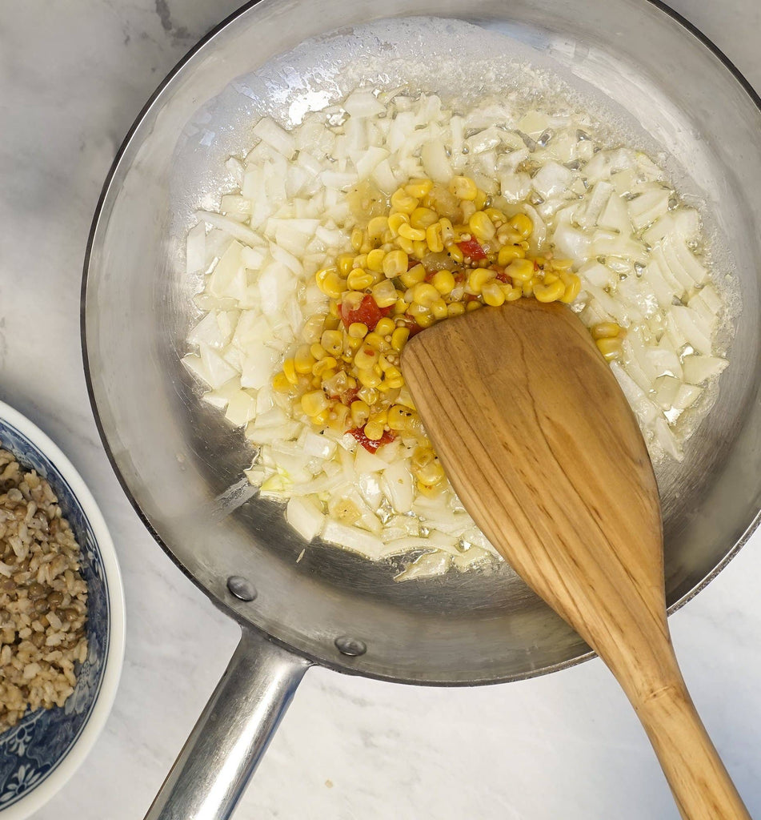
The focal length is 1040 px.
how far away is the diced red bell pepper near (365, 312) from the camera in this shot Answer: The distance between the lens and the diced red bell pepper near (365, 312) is 41.5 cm.
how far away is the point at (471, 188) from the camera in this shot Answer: The distance between the lens and the point at (471, 188) is 41.5 cm.
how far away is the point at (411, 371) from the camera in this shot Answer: The distance between the lens and the point at (411, 371) is 40.0 cm.
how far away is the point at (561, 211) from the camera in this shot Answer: The distance between the lens and the point at (561, 211) is 42.6 cm.
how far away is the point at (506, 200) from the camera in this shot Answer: The distance between the lens and the point at (506, 200) is 42.9 cm.
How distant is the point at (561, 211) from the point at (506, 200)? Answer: The point at (506, 200) and the point at (561, 211) are 2.3 cm apart.
